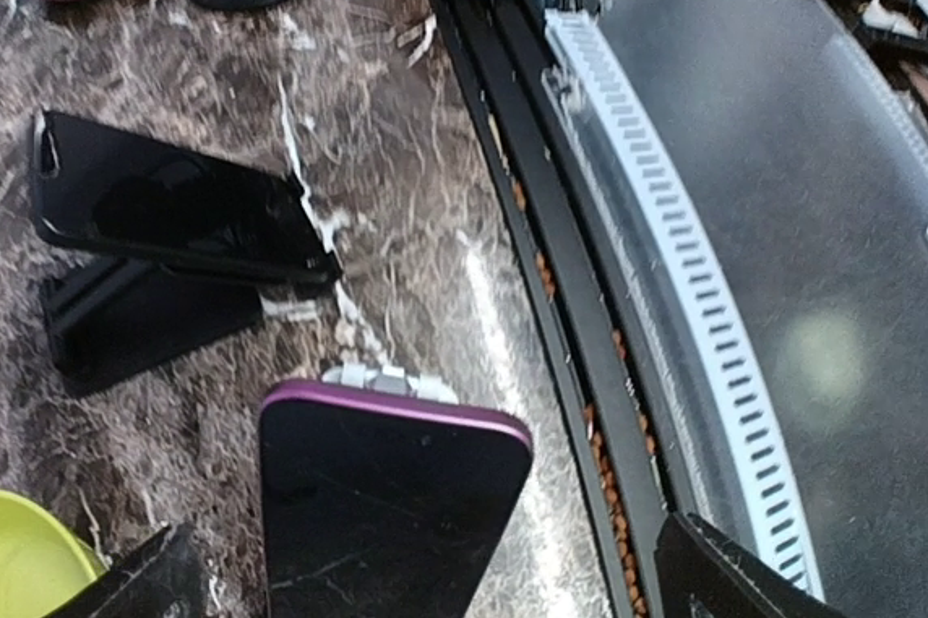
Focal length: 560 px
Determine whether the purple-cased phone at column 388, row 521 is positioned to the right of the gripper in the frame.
No.

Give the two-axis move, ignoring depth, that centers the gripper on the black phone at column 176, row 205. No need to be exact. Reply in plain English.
The in-plane displacement between the gripper axis and the black phone at column 176, row 205 amounts to 10 centimetres left and 2 centimetres up.

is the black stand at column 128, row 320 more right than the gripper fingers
No.

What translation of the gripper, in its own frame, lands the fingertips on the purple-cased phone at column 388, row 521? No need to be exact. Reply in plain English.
Measured from the fingertips in the tool frame, the purple-cased phone at column 388, row 521 lies 1 centimetre left, 4 centimetres down and 4 centimetres forward.

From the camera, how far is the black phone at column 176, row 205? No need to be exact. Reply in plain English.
The black phone at column 176, row 205 lies at roughly 21 centimetres from the camera.

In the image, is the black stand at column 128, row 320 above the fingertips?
Yes.

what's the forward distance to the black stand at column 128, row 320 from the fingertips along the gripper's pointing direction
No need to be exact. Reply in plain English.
Projected onto the approach axis, the distance from the fingertips to the black stand at column 128, row 320 comes to 16 centimetres.

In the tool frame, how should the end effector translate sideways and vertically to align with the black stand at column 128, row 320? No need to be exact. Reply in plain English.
In the gripper frame, pointing the fingers straight at the black stand at column 128, row 320 calls for a shift of 15 centimetres left and 4 centimetres down.

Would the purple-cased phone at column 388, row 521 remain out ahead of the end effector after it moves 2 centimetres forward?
Yes.

